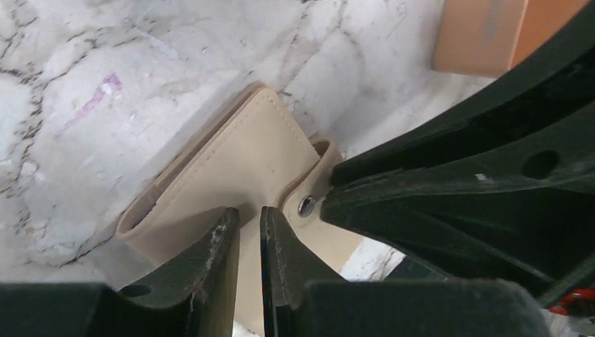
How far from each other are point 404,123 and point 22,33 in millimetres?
192

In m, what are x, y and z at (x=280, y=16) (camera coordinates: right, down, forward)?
(-0.007, -0.060, 0.154)

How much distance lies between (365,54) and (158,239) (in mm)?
129

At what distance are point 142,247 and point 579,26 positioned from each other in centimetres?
15.0

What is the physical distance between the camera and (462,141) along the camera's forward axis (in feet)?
0.455

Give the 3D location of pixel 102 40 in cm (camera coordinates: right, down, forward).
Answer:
(-5.9, -3.9, 11.4)

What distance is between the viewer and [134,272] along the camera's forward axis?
0.474 ft

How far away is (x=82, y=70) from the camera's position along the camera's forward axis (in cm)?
11.3

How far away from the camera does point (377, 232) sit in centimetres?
15.7

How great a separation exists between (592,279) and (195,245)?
116 millimetres

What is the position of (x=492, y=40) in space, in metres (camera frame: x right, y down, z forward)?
(0.100, -0.066, 0.208)

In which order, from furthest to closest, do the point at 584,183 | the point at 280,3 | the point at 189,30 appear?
the point at 280,3
the point at 189,30
the point at 584,183

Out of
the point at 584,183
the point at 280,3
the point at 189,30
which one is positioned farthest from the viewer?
the point at 280,3

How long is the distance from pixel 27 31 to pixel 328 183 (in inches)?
4.83

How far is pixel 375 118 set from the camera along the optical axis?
21.3 centimetres

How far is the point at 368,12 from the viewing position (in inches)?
7.34

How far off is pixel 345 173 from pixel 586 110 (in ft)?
0.273

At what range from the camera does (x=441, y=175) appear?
0.127 metres

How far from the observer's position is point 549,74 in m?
0.118

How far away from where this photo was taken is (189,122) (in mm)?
141

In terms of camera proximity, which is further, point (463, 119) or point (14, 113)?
point (463, 119)

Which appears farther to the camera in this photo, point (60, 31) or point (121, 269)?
point (121, 269)

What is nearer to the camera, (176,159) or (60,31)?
(60,31)
